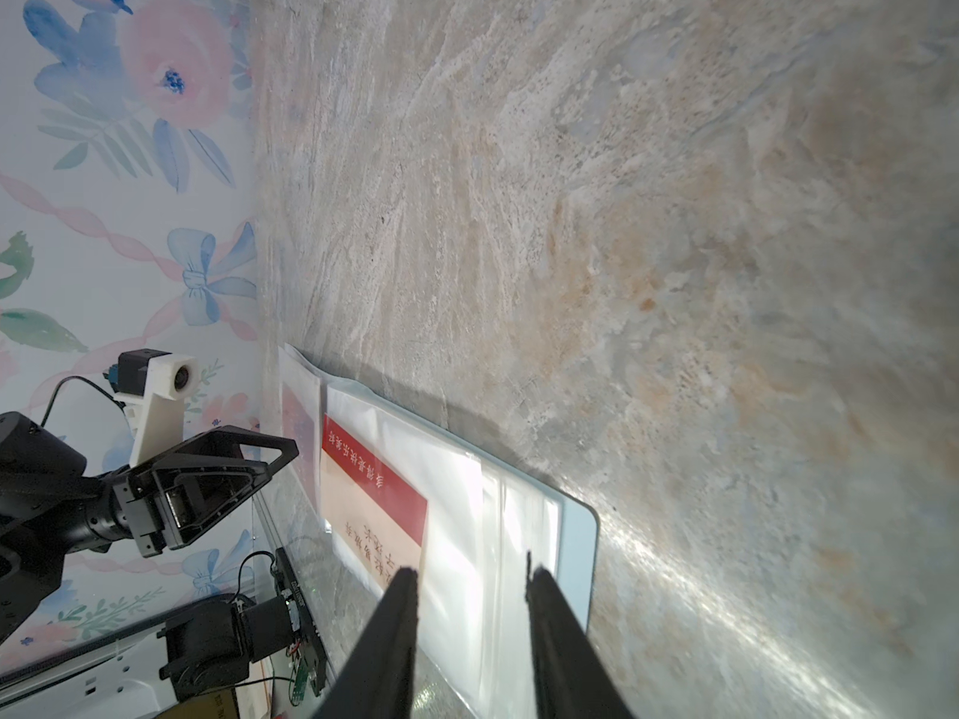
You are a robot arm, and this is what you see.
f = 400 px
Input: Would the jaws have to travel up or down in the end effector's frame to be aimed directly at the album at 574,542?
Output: Shift down.
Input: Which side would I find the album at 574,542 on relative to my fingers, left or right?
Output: Right, judging by the image.
